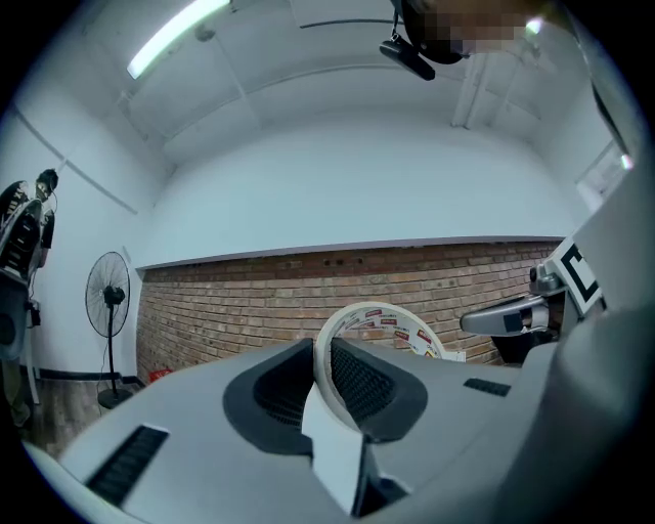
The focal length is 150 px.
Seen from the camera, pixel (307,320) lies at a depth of 33.5 inches.
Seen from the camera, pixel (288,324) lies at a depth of 33.9 inches.
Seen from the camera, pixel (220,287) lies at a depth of 40.5 inches.
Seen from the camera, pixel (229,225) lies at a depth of 39.7 inches.
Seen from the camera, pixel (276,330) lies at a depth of 33.8 inches.
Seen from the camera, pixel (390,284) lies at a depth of 33.4 inches.
